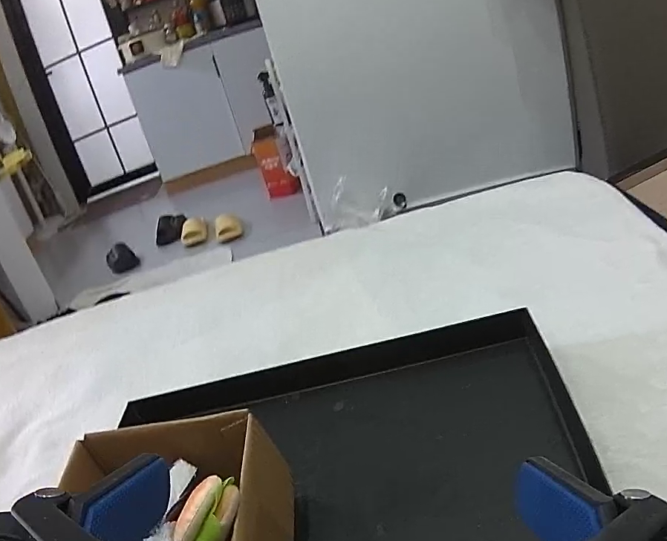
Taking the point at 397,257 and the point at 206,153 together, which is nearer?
the point at 397,257

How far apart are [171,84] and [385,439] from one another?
2510 millimetres

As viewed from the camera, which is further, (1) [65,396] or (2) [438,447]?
(1) [65,396]

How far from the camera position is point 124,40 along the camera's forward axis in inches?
102.65

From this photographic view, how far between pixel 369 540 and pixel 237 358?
30.0cm

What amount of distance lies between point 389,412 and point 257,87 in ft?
7.867

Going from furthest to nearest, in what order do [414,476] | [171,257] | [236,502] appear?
[171,257] > [414,476] > [236,502]

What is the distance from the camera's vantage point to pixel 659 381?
39.3 cm

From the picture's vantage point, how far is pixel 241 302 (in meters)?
0.710

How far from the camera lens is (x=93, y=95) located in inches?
115.14

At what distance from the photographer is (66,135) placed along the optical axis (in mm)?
3011

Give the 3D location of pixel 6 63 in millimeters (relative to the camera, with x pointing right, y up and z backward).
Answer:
(-1928, 1282, -2722)

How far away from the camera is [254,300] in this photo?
706 millimetres

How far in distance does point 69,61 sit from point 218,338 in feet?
9.506

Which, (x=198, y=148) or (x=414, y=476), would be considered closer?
(x=414, y=476)

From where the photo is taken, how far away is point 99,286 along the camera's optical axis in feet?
6.659

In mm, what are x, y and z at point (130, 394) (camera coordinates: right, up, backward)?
(-235, -139, -597)

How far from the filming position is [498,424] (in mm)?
407

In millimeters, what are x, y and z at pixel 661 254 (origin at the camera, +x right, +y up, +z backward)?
(356, 25, -530)

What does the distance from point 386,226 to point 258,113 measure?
6.709 feet

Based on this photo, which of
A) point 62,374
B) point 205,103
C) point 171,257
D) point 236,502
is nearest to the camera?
point 236,502

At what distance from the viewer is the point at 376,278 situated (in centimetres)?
67.1

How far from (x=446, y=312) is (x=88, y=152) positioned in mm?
3073
